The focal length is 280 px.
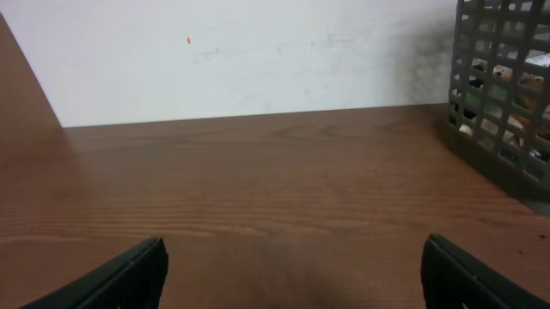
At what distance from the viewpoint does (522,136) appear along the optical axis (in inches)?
12.07

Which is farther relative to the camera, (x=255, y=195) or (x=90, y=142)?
(x=90, y=142)

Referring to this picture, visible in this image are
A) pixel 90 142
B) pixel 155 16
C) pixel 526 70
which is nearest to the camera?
pixel 526 70

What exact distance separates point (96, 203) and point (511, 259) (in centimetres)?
50.2

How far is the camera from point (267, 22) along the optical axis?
529mm

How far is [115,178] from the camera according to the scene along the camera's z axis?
17.66 inches

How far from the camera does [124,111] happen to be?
632 mm

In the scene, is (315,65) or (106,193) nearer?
(106,193)

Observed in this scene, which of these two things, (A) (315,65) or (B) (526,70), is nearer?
(B) (526,70)

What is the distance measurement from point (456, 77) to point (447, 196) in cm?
17.9

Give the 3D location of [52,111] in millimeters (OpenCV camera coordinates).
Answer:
(-517, -100, 637)

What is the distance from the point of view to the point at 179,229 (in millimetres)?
340

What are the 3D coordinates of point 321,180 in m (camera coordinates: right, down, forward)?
(0.064, 0.037, 0.399)

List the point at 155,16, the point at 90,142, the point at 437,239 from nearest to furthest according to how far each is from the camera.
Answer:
1. the point at 437,239
2. the point at 155,16
3. the point at 90,142

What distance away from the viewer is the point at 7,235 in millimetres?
355

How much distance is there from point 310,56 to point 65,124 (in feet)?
1.937

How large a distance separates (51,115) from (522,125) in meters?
0.858

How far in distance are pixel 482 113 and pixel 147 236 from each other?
447 mm

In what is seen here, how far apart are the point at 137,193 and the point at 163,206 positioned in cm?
6.0

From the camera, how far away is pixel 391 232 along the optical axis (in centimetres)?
30.8

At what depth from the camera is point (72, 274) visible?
295 millimetres

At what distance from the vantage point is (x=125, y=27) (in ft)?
1.770

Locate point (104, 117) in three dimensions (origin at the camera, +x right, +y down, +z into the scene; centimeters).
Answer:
(-40.0, -8.7, 64.2)
